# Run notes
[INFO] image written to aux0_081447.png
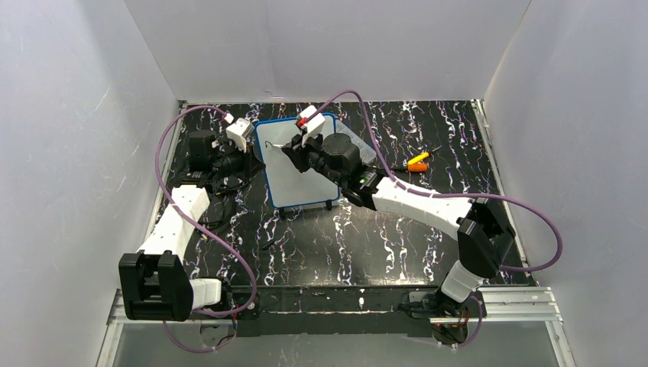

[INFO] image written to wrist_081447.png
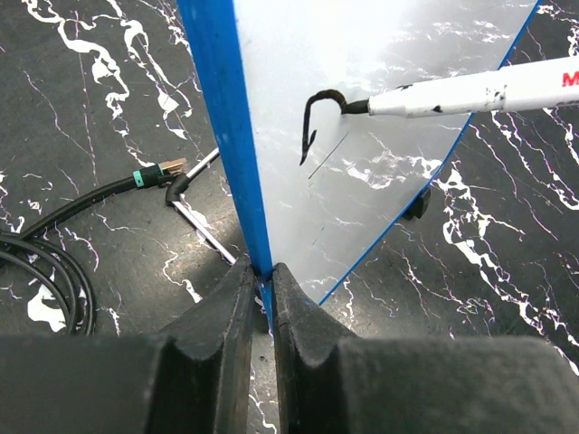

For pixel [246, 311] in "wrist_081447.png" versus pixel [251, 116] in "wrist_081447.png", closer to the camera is pixel [251, 116] in "wrist_081447.png".
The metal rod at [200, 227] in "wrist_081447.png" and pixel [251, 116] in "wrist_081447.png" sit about 252 mm from each other.
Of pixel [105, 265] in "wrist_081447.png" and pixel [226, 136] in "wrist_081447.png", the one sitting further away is pixel [105, 265] in "wrist_081447.png".
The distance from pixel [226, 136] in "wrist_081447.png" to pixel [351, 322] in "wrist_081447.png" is 288 mm.
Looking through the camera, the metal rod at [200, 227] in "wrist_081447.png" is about 310 mm away.
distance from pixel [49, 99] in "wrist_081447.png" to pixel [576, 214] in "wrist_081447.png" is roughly 514 mm
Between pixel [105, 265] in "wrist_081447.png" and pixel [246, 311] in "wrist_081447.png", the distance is 235 mm.
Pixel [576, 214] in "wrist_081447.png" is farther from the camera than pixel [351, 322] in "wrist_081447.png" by 89 mm.
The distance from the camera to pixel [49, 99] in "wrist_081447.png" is 305 mm.
